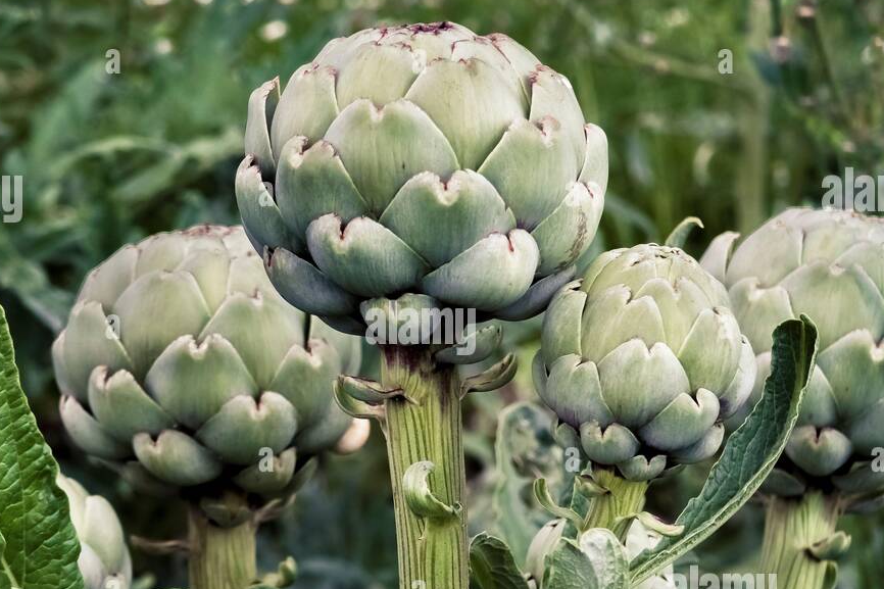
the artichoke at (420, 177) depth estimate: 0.570 metres
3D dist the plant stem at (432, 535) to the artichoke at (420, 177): 0.108 metres
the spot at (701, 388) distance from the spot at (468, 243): 0.083 metres
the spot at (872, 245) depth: 0.652 metres
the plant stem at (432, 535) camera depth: 0.612 metres
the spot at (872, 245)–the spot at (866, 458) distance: 0.066 metres
